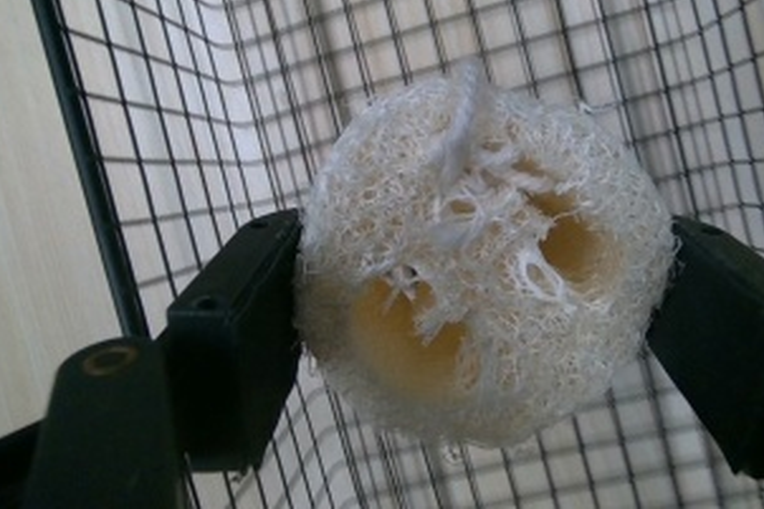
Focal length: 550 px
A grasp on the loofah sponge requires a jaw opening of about 5.0 cm.
